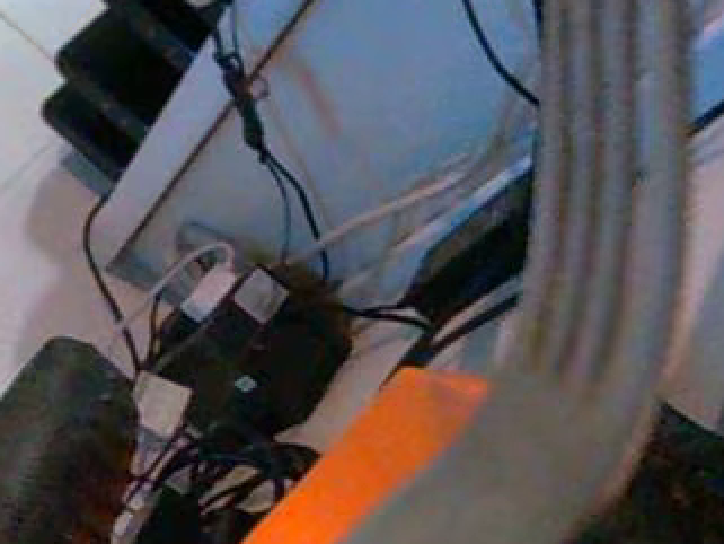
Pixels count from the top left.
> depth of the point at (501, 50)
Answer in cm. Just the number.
51.0
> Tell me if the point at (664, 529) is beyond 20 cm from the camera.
No
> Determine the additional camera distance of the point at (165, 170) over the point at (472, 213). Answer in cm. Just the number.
13.2
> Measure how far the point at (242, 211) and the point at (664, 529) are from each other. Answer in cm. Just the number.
68.2
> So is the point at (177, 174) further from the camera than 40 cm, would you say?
Yes
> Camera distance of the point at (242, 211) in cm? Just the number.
74.4
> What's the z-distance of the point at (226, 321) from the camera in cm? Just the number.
69.5
